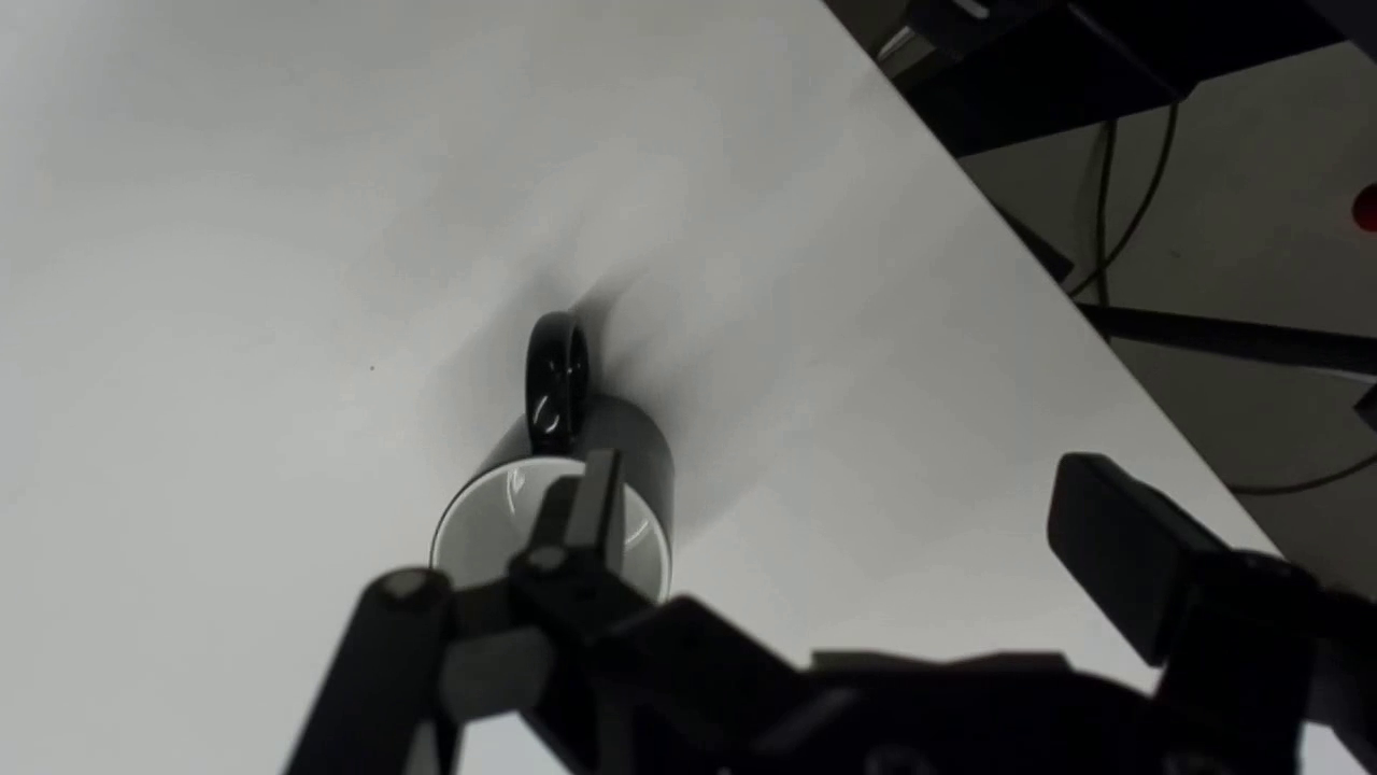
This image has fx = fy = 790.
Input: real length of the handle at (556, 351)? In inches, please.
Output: 1.9 in
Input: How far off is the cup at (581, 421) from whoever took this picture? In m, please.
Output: 0.294 m
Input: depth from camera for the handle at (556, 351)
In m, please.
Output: 0.271 m
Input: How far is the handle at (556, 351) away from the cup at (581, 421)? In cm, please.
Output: 3.5 cm
